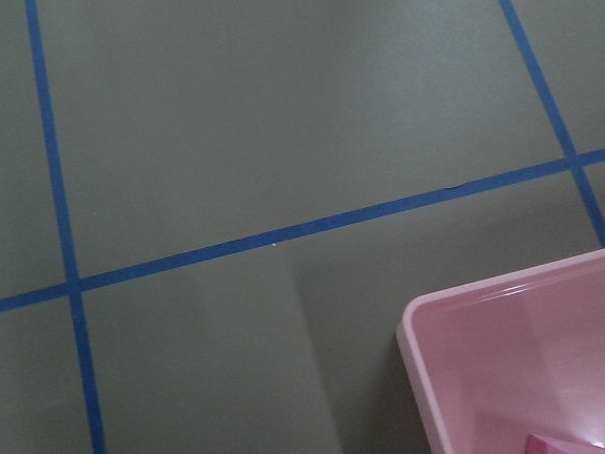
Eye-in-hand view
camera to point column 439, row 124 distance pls 395 millimetres.
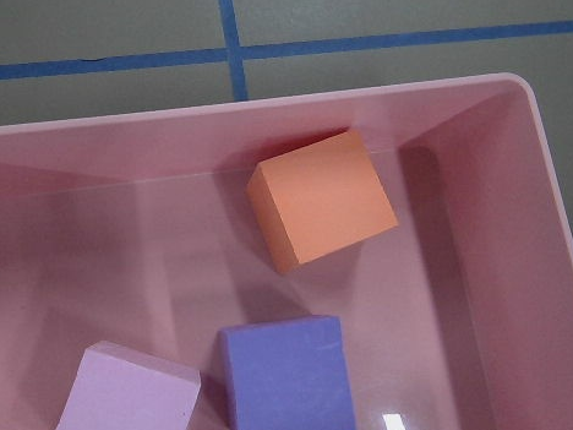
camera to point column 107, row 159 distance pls 314 millimetres.
